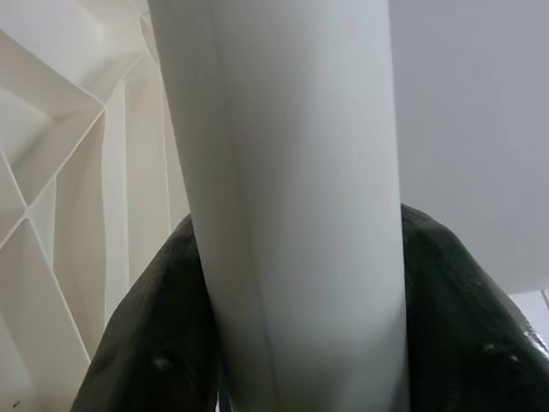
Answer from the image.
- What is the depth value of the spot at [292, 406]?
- 64 millimeters
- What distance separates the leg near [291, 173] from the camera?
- 54 millimeters
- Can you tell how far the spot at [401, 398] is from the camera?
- 66 millimeters
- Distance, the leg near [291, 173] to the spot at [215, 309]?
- 26 millimeters
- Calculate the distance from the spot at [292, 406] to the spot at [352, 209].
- 32 millimeters
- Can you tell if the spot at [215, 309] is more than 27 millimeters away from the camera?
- yes
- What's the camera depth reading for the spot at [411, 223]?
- 70 millimeters
